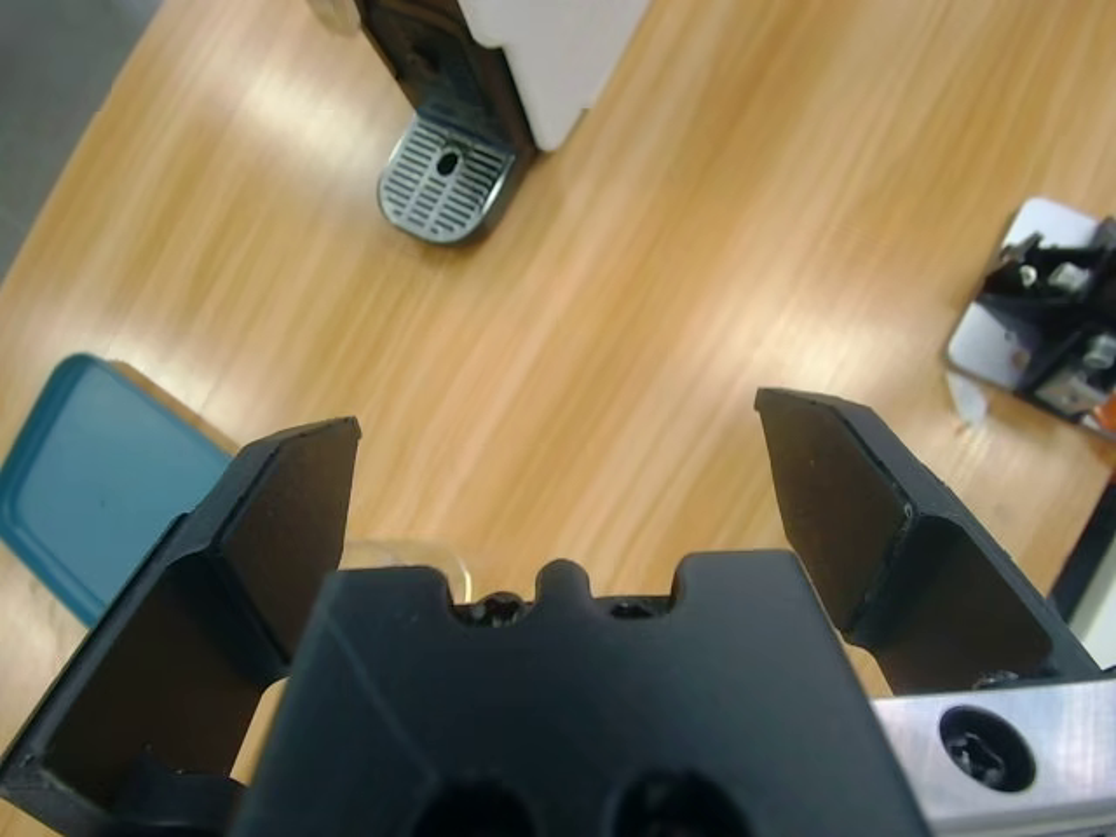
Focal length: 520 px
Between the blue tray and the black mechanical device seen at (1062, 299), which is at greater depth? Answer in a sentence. Of the blue tray and the black mechanical device seen at (1062, 299), the camera is farther from the blue tray.
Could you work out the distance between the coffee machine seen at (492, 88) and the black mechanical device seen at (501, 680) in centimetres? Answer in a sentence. A straight line from the coffee machine seen at (492, 88) to the black mechanical device seen at (501, 680) would be 32.4 cm long.
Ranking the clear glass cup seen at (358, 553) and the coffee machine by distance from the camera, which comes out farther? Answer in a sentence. From the camera's viewpoint, the farther of the clear glass cup seen at (358, 553) and the coffee machine is the clear glass cup.
